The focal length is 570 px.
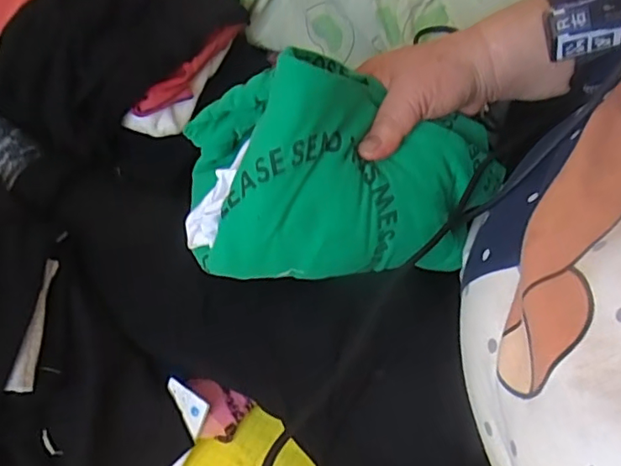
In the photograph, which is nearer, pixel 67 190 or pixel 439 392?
pixel 439 392

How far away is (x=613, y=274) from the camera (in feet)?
0.792

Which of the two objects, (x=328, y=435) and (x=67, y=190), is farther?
(x=67, y=190)

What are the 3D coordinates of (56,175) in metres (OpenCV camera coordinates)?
(-0.244, -0.055, 0.552)

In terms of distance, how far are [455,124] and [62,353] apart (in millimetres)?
359

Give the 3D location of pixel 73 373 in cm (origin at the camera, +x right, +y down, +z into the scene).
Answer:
(-19.3, 11.4, 46.6)

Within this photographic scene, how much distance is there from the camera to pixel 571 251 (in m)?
0.265

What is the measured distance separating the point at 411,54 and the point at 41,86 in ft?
1.248

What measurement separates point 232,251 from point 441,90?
0.179 meters

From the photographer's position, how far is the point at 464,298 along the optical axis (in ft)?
1.157

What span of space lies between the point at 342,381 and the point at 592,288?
0.673 ft

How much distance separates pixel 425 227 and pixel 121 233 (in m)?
0.292

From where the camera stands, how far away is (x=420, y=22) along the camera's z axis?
1.761 ft

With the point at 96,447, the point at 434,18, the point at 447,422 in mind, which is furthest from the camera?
the point at 434,18

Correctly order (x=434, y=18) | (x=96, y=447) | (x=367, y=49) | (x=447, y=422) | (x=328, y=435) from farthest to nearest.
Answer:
(x=367, y=49) > (x=434, y=18) > (x=96, y=447) > (x=328, y=435) > (x=447, y=422)

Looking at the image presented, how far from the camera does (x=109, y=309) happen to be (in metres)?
0.495

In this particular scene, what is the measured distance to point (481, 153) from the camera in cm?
42.4

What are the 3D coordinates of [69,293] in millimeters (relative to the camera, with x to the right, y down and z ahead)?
(-204, 51, 485)

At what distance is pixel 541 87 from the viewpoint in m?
0.415

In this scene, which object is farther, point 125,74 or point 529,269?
point 125,74

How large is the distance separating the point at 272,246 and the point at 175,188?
10.70 inches

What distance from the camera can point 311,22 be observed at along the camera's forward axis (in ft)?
2.004

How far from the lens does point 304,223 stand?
367mm
